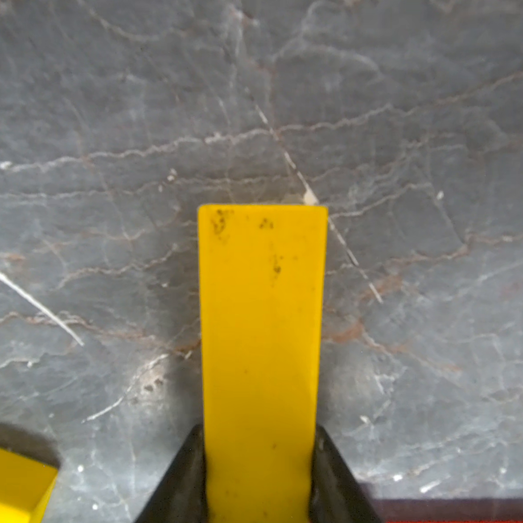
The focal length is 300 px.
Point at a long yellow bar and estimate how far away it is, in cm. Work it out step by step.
Position in the image: (261, 299)
Edges: (203, 370), (318, 370)
Size in the image = 318 - 203 = 115 px
Actual size ≈ 2.8 cm
Distance = focal length · actual size / size in the image = 300 · 2.8 / 115 = 7.3 cm
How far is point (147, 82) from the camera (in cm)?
7.3
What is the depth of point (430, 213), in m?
0.08
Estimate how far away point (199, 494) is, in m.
0.08
